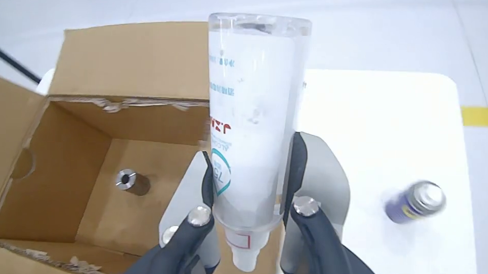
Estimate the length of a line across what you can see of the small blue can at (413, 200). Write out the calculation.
Real size ≈ 3.7 cm
Opposite edges: (408, 188), (421, 217)
Size in pixels = sqrt((421 - 408)^2 + (217 - 188)^2) = 32 px
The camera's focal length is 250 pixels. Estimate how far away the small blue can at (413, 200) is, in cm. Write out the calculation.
Distance from the camera = focal length * real size / size in pixels = 250 * 3.7 / 32 = 28.9 cm
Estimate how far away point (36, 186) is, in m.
0.38
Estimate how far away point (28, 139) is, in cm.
37.0
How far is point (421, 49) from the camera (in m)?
1.22
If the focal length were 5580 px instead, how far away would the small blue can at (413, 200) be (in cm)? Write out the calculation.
Distance from the camera = focal length * real size / size in pixels = 5580 * 3.7 / 32 = 645.2 cm
